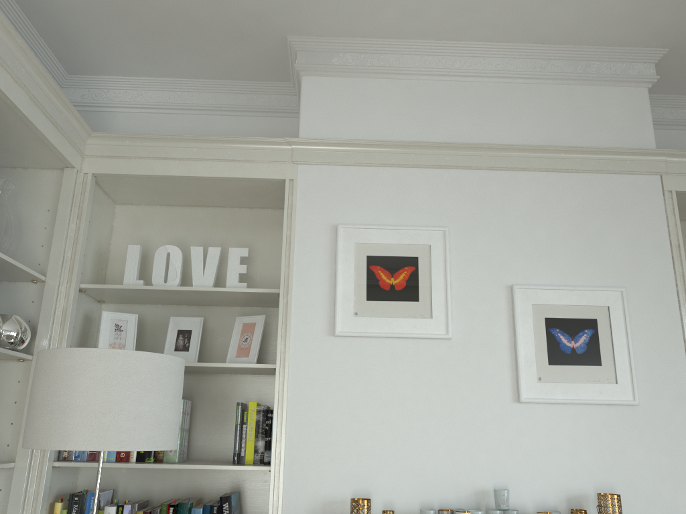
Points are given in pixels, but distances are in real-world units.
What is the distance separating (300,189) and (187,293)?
2.26 ft

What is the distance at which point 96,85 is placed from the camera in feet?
10.5

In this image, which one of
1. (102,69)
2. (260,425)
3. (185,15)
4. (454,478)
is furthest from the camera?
(102,69)

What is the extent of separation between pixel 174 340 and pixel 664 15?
263 centimetres

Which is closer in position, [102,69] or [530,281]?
[530,281]

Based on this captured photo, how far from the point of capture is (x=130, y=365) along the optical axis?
165 centimetres

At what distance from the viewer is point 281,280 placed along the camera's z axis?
8.41 feet

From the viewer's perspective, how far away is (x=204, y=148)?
2.72 m

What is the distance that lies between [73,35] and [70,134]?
0.64m

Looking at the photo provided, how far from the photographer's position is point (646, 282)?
2610mm

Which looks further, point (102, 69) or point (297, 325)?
point (102, 69)

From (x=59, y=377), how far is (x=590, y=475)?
6.54 ft

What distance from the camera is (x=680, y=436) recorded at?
2426mm

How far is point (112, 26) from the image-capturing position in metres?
2.79

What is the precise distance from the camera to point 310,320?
252cm

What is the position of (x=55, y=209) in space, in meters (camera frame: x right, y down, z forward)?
(-1.25, -0.21, 2.60)

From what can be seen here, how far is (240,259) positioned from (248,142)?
537 mm

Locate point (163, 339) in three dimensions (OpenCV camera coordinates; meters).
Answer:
(-0.86, 0.40, 2.86)

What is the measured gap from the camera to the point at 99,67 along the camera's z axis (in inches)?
123

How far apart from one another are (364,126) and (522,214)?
32.7 inches

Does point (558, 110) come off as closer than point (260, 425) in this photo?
No

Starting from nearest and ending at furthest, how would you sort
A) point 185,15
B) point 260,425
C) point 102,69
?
1. point 260,425
2. point 185,15
3. point 102,69

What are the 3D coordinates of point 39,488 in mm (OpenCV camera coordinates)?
(-1175, 897, 2302)
